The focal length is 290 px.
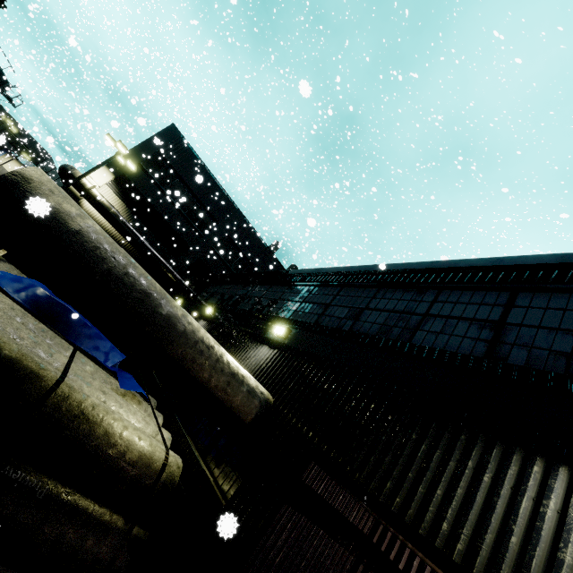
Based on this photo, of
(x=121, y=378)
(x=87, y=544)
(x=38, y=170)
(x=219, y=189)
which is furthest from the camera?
(x=219, y=189)

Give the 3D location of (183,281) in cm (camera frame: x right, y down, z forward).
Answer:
(-788, -38, 2184)

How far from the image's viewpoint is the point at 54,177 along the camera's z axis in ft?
253

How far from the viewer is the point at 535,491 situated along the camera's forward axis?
104 inches

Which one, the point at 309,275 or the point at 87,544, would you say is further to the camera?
the point at 309,275

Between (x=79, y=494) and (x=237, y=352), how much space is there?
4.49 m

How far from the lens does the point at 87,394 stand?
4852mm

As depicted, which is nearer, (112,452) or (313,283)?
(112,452)

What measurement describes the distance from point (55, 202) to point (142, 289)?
1537mm

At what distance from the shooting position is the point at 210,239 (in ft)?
79.2

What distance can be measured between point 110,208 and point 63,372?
17.8 m

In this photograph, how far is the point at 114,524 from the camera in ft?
14.5

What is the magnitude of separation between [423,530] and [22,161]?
77.3m

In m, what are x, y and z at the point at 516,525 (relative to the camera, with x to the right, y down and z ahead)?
(2.04, 2.13, 2.54)

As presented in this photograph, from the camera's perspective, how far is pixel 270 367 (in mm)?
6680

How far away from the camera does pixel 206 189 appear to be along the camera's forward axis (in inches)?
947

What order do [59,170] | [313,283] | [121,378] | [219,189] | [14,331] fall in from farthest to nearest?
[219,189], [59,170], [313,283], [121,378], [14,331]

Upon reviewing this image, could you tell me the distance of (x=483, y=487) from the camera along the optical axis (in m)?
2.87

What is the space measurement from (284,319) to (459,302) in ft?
14.5

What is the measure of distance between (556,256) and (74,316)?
8.92 meters

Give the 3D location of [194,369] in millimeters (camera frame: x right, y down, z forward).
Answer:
(-1493, 1347, 4660)

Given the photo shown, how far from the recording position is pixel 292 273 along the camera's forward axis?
1002cm

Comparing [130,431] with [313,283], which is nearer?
[130,431]
